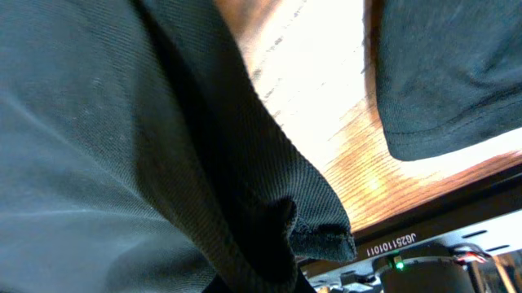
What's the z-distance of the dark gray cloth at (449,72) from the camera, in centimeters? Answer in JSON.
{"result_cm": 11.9}
